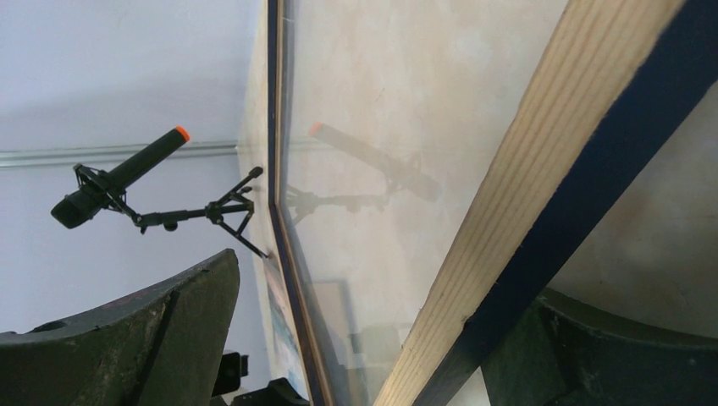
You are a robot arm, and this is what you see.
Distance of the spot at column 201, row 272 from the lens in centimetres? Leave out the unit.
11.1
Which one is more in the foreground, the spot at column 303, row 42 or the spot at column 470, row 115?
spot at column 470, row 115
Quick one: depth of the spot at column 355, row 40 in centimetres? Leave out the unit.
22.8
Measured from the camera, is the spot at column 481, row 337 farther than the spot at column 239, row 24? Return a boolean.
False
How far do you reckon the spot at column 622, row 344 is from the spot at column 481, row 337 in centimetres? Leave out the unit.
3.4
What depth does the camera see the spot at column 622, row 344 at in centimetres? Leave out the unit.
6.0
Estimate the distance that separates the spot at column 239, row 24 and the spot at column 355, row 40. [centimetres] Leave out the unit.
40.2
